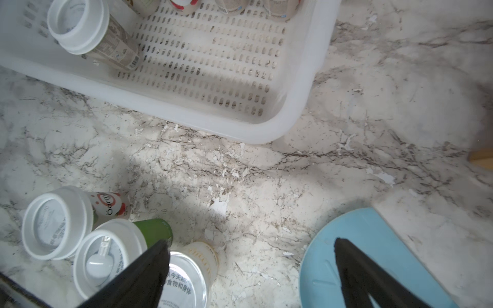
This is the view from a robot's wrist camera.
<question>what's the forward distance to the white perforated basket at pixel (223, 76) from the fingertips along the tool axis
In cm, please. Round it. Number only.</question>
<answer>20</answer>
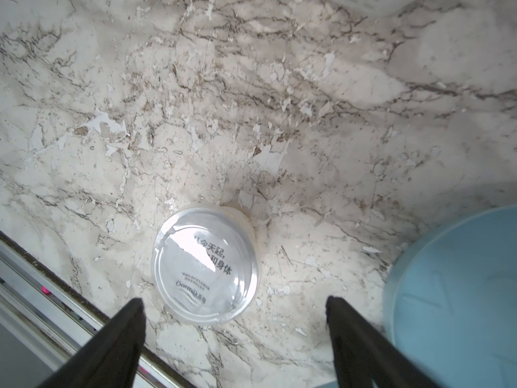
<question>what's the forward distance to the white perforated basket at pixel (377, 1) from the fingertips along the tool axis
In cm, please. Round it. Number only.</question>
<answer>13</answer>
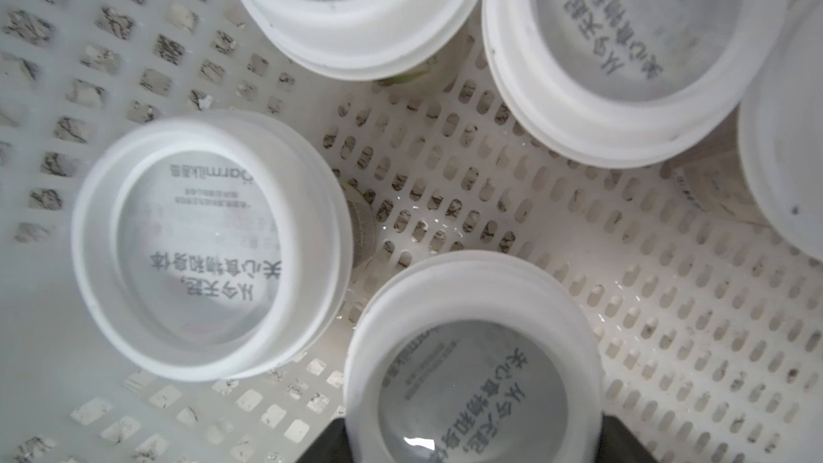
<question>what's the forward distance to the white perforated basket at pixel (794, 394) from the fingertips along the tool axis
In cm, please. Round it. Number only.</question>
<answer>6</answer>
